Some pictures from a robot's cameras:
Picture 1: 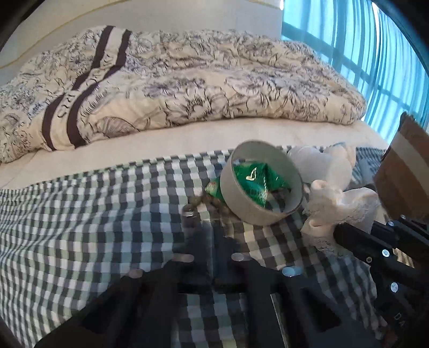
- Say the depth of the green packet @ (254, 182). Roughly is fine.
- 15cm
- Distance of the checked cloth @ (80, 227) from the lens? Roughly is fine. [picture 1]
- 13cm
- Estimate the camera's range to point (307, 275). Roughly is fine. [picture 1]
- 11cm
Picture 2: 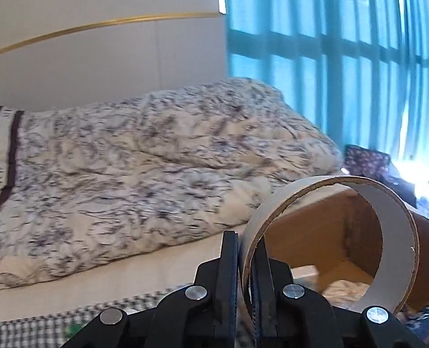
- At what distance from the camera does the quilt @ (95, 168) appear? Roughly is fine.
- 72cm
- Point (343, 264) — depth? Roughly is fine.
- 41cm
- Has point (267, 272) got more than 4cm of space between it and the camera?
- yes
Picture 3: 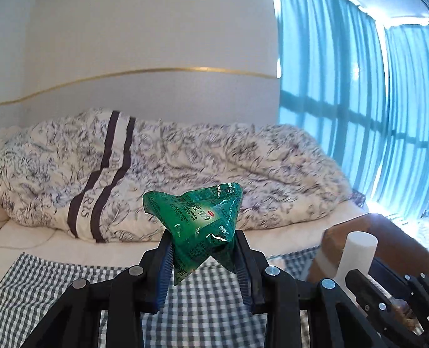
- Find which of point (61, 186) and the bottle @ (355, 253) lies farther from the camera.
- point (61, 186)
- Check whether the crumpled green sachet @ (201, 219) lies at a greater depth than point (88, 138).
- no
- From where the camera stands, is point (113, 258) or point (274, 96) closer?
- point (113, 258)
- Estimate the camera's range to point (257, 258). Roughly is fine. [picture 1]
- 12cm
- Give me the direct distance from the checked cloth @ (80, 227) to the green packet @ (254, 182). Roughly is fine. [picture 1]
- 18cm
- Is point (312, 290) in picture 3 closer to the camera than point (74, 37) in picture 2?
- yes
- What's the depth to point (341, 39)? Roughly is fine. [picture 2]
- 150cm
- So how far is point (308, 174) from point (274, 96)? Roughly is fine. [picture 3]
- 81cm
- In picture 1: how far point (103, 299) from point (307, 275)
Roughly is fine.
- 15cm
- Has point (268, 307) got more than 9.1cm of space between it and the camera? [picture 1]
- no
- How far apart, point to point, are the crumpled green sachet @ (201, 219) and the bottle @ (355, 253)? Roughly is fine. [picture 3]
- 14cm
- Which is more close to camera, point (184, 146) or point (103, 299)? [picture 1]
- point (103, 299)
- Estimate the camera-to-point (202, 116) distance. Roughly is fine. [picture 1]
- 28cm
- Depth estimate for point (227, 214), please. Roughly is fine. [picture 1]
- 16cm
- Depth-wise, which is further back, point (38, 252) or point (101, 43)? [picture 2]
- point (101, 43)
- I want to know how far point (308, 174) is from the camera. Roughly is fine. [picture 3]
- 66cm
